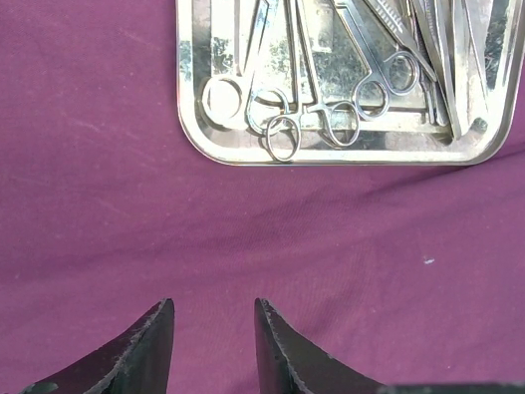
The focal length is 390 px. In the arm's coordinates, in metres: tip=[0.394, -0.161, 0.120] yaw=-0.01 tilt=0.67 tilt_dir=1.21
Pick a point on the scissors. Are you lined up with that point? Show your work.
Scissors: pixel (300, 36)
Going straight down, the gripper lands at: (179, 244)
Gap right in the image ≈ 0.076 m
Gap up in the image ≈ 0.126 m
Image right, in the arm's axes = (cos(yaw), sin(yaw)) = (cos(-0.01), sin(-0.01)) = (1.000, -0.010)
Image up, in the arm's axes = (-sin(yaw), cos(yaw)) = (0.010, 1.000)
Move = gap right × image right + gap up × image up = 0.076 × (1.000, -0.010) + 0.126 × (0.010, 1.000) = (0.077, 0.125) m
Goal = tip + move = (0.394, -0.161) + (0.077, 0.125) = (0.471, -0.036) m
Length of the move = √(0.077² + 0.125²) = 0.147 m
Lined up (within 0.02 m)? 0.147 ≥ 0.02, so no
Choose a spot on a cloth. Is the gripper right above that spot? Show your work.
Cloth: pixel (69, 210)
Going straight down, the gripper lands at: (179, 244)
Gap right in the image ≈ -0.063 m
Gap up in the image ≈ 0.023 m
Image right, in the arm's axes = (cos(yaw), sin(yaw)) = (cos(-0.01), sin(-0.01)) = (1.000, -0.010)
Image up, in the arm's axes = (-sin(yaw), cos(yaw)) = (0.010, 1.000)
Move = gap right × image right + gap up × image up = -0.063 × (1.000, -0.010) + 0.023 × (0.010, 1.000) = (-0.063, 0.024) m
Goal = tip + move = (0.394, -0.161) + (-0.063, 0.024) = (0.331, -0.137) m
Length of the move = √((-0.063)² + 0.024²) = 0.067 m
Lined up (within 0.02 m)? 0.067 ≥ 0.02, so no
